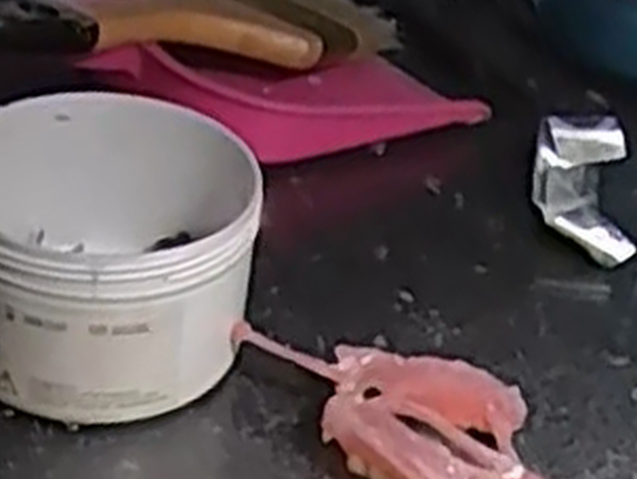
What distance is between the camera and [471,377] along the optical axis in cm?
39.1

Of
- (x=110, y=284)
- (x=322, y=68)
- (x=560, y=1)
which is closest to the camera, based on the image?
(x=110, y=284)

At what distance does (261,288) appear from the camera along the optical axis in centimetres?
43.3

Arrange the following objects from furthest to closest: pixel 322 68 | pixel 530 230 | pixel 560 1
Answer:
pixel 560 1, pixel 322 68, pixel 530 230

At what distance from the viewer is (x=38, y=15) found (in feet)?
1.50

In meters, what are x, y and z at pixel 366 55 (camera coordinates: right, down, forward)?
(0.021, -0.080, 0.577)

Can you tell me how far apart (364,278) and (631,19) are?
20.9 centimetres

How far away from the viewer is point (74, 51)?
0.47 meters

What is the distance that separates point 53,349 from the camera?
35.7 cm

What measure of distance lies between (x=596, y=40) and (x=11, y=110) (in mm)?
290

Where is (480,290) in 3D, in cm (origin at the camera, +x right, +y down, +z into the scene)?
(5.6, 1.8, 45.9)

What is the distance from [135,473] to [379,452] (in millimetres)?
70

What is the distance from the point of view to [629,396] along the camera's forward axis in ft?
1.38

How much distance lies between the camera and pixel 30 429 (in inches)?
14.57

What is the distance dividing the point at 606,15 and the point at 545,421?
0.25 meters

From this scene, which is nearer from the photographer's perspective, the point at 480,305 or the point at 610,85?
the point at 480,305

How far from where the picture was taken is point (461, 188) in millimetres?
514

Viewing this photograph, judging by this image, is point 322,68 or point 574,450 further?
point 322,68

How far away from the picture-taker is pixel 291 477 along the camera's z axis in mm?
368

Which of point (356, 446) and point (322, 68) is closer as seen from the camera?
point (356, 446)

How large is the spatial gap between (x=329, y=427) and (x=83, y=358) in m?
0.07

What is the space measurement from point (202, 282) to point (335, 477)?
0.07 metres

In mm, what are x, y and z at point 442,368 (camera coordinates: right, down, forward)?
(37, 38, 394)
